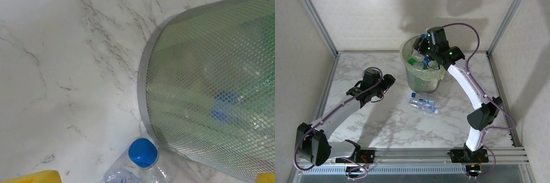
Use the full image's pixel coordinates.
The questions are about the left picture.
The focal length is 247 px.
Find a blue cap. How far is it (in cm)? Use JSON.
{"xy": [142, 151], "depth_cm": 27.6}
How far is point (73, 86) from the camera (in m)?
0.249
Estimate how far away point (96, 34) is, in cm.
26.1
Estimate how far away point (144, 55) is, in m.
0.304
